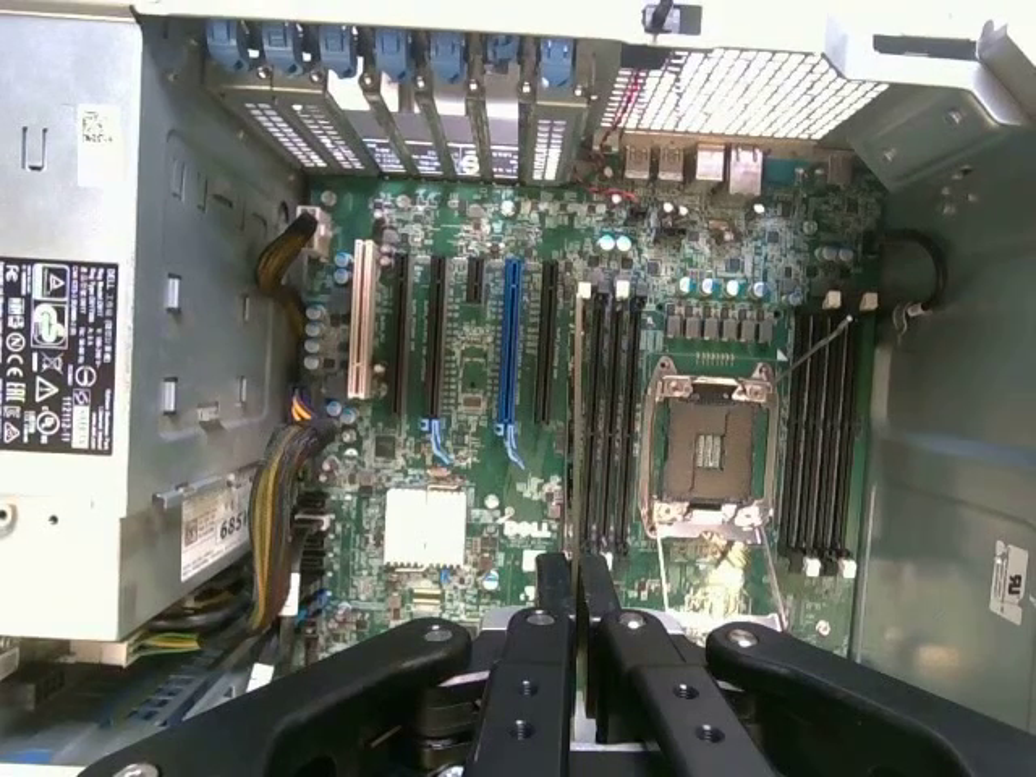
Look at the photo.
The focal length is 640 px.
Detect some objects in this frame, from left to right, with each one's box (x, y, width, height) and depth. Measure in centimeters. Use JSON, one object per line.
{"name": "black yellow cable bundle", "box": [249, 421, 86, 212], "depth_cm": 27.5}
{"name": "black yellow cable bundle", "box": [256, 212, 61, 125], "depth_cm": 28.5}
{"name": "green motherboard", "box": [301, 159, 581, 495], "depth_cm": 35.2}

